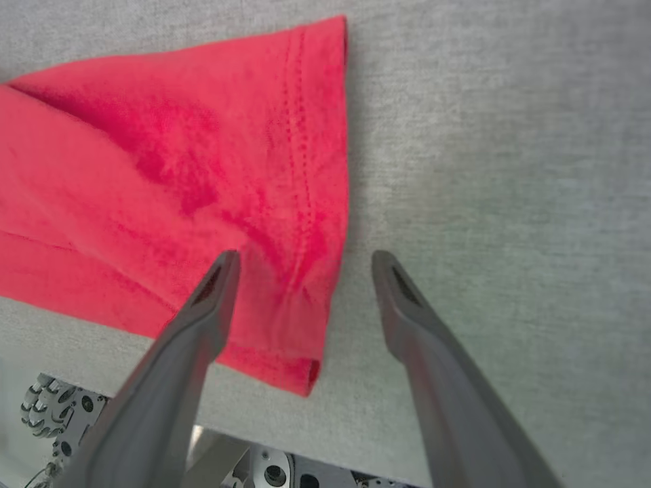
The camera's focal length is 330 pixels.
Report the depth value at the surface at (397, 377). ~0.125 metres.
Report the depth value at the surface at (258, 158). ~0.113 metres.
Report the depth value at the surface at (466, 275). ~0.111 metres.
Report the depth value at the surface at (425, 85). ~0.103 metres.
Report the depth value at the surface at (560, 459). ~0.118 metres.
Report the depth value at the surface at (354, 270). ~0.121 metres.
